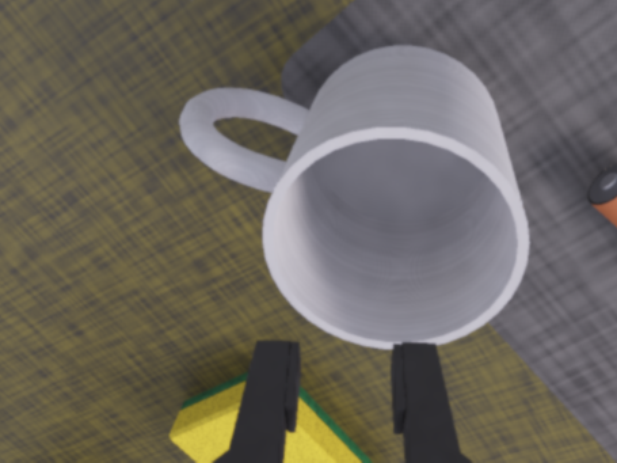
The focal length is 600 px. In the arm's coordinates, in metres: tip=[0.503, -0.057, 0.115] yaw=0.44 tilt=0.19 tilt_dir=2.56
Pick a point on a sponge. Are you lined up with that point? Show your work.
Sponge: pixel (217, 418)
Going straight down, the gripper lands at: (382, 123)
Offset right in the image ≈ -0.073 m
Offset up in the image ≈ -0.152 m
Image right, in the arm's axes = (cos(yaw), sin(yaw)) = (cos(0.44), sin(0.44)) = (0.905, 0.426)
Image up, in the arm's axes = (-sin(yaw), cos(yaw)) = (-0.426, 0.905)
Move = offset right · image right + offset up · image up = -0.073 · (0.905, 0.426) + (-0.152) · (-0.426, 0.905) = (-0.001, -0.169) m
Goal = tip + move = (0.503, -0.057) + (-0.001, -0.169) = (0.502, -0.226) m
Distance to move = √((-0.001)² + (-0.169)²) = 0.169 m
Lined up (within 0.02 m)? 0.169 ≥ 0.02, so no
